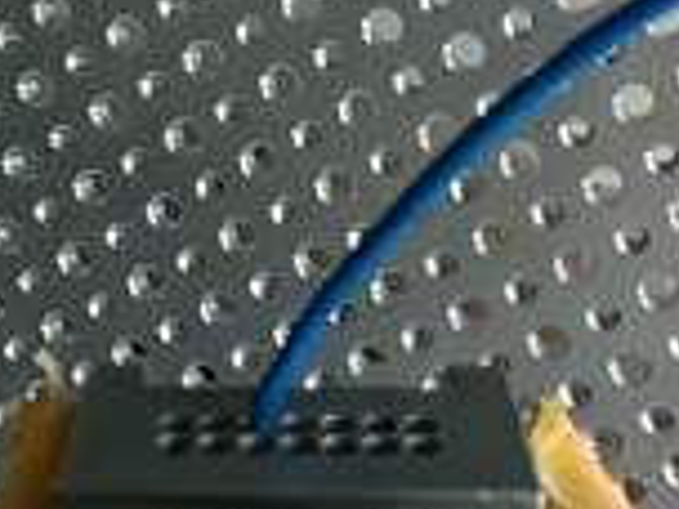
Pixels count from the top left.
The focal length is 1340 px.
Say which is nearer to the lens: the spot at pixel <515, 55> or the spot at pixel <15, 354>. The spot at pixel <515, 55>.
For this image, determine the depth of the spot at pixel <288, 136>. 326 millimeters.
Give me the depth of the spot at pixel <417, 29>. 313 millimeters.
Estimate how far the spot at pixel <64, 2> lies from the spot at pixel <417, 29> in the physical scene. 88 millimeters.
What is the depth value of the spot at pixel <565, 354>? 327 millimeters.
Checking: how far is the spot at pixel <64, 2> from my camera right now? 330 millimeters.
